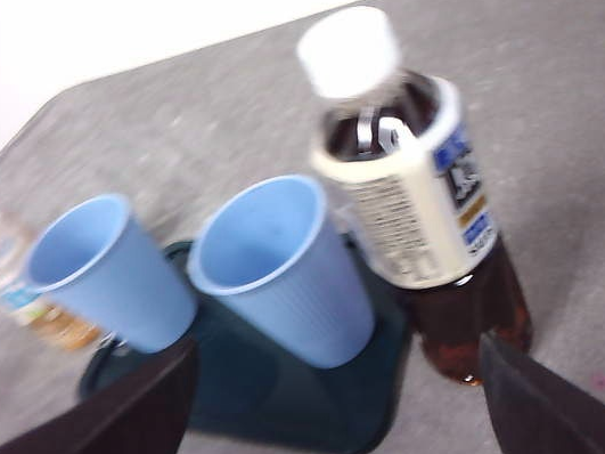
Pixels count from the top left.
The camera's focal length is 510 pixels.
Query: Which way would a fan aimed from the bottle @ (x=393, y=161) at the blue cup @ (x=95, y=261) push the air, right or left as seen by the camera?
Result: left
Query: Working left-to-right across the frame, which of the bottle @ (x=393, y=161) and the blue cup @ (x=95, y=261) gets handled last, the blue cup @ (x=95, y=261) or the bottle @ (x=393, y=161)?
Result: the bottle
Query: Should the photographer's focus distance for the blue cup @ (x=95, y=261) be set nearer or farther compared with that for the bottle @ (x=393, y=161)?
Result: farther
